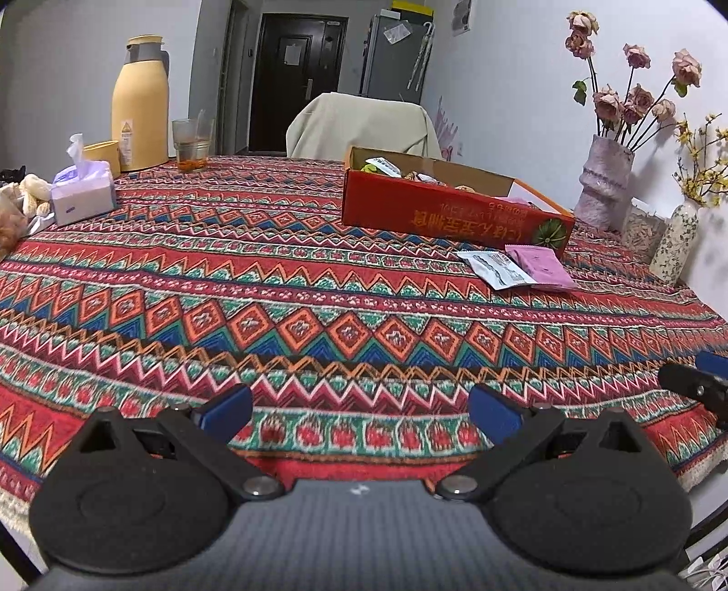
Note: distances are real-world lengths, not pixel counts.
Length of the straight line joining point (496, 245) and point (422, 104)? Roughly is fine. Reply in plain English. Close to 282 cm.
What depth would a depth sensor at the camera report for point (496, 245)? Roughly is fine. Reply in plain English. Its depth is about 42 cm.
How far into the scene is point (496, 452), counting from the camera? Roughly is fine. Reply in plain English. It's 7 cm away.
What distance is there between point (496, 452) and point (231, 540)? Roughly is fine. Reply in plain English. It's about 6 cm.
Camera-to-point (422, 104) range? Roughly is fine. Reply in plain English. Around 264 cm.
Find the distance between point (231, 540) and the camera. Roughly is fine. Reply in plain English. Point (231, 540) sits about 4 cm away.
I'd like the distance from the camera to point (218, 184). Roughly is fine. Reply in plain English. 50 cm from the camera.
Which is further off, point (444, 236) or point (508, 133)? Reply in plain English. The farther one is point (508, 133).
